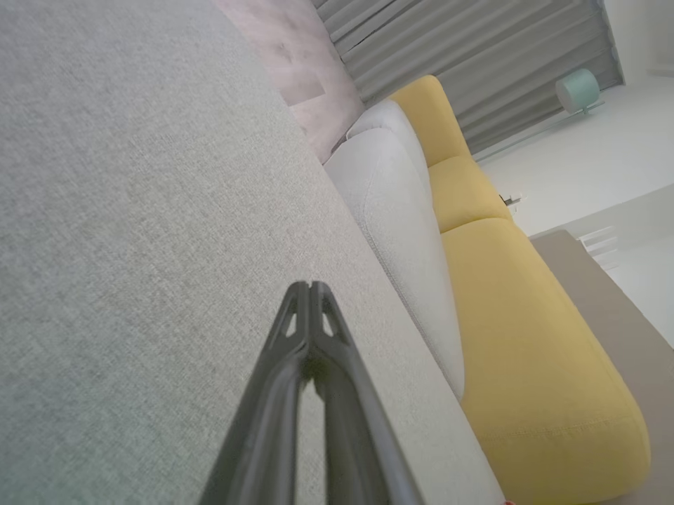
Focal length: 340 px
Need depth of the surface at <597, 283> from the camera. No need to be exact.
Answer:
55 in
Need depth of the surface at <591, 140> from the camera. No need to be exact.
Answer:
98 in
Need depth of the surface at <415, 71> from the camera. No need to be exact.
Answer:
131 in
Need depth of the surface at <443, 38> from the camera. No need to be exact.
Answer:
124 in
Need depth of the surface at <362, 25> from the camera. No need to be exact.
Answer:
126 in
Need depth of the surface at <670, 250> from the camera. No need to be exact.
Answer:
66 in
